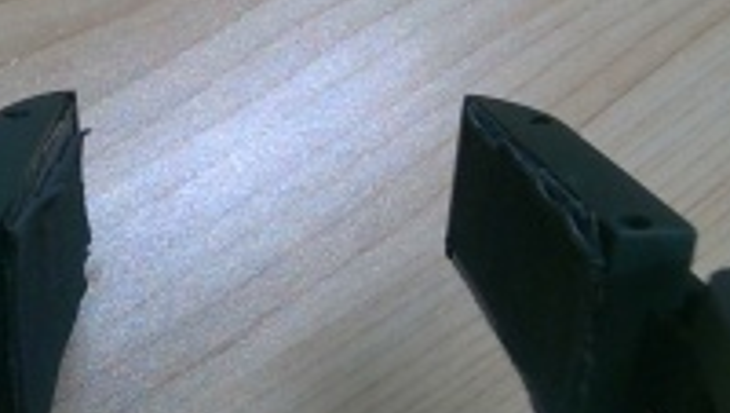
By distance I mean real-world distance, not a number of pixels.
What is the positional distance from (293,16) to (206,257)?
0.169 ft

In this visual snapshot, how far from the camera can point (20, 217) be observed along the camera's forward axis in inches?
2.78

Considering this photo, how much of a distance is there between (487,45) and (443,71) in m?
0.013

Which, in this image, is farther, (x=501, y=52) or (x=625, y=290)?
(x=501, y=52)

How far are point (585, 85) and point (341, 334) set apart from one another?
76 mm

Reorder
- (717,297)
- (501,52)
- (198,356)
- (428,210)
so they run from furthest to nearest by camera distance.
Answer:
(501,52), (428,210), (198,356), (717,297)

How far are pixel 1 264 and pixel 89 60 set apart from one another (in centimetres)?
7.0

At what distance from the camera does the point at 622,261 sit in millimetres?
81

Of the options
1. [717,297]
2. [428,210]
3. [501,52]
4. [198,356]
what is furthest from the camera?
[501,52]

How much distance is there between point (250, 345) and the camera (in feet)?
0.396

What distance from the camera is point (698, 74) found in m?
0.179

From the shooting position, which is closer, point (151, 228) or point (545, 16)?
point (151, 228)

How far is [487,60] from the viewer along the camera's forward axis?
16.0 cm

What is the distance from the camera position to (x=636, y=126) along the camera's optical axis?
0.167 metres

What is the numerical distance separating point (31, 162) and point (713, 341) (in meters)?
0.067

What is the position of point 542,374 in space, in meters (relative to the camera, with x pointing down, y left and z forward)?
(0.019, -0.019, 0.094)

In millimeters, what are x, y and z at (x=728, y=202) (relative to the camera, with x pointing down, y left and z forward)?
(-1, -68, 167)

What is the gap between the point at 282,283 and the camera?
127 millimetres

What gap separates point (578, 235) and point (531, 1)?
99 mm

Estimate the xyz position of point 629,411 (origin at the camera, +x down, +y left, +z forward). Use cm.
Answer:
(2.1, -2.6, 8.8)

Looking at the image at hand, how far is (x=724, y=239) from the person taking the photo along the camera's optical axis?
0.535ft

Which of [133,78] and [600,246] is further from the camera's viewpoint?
[133,78]

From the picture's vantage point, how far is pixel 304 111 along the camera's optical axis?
5.54 inches
